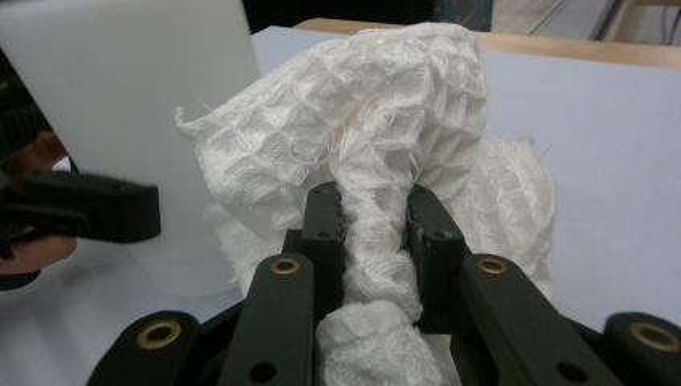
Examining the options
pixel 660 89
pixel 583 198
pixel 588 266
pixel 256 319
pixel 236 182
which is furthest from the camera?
pixel 660 89

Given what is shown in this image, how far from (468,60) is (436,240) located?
0.066 meters

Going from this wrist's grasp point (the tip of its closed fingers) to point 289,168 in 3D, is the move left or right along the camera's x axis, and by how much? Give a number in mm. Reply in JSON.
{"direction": "left", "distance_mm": 23}

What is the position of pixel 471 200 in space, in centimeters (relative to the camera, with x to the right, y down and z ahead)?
(4.7, 0.2, 12.4)

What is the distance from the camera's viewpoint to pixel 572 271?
0.571ft

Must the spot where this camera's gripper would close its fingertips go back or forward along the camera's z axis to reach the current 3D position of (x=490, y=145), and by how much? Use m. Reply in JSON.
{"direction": "forward", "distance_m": 0.035}

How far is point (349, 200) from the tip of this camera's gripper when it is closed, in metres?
0.023

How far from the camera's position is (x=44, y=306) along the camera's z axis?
219 millimetres

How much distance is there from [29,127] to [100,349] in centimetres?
12.0

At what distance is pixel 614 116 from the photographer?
25.5 cm

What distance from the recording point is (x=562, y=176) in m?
0.221

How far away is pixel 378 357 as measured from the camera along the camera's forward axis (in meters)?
0.066

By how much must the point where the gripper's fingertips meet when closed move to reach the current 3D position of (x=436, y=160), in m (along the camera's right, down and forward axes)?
(0.021, -0.019, -0.003)

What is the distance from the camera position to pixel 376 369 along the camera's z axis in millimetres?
66

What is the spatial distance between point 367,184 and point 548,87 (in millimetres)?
285

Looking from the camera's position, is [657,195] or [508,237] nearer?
[508,237]

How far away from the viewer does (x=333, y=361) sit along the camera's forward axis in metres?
0.067

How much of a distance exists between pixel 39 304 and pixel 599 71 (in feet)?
1.524

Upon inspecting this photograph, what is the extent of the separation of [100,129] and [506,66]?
0.345 metres

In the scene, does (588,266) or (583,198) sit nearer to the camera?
(588,266)

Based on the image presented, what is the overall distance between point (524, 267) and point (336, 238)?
0.072 metres

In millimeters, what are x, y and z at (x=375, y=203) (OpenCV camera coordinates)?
(9, 2, 90)

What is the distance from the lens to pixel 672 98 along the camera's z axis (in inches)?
10.17

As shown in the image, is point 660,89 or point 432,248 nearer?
point 432,248

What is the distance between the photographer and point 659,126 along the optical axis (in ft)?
0.785

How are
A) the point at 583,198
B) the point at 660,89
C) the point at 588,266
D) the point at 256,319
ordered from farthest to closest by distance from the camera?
1. the point at 660,89
2. the point at 583,198
3. the point at 588,266
4. the point at 256,319

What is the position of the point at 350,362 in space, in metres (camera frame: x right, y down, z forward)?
(0.002, 0.032, 0.066)
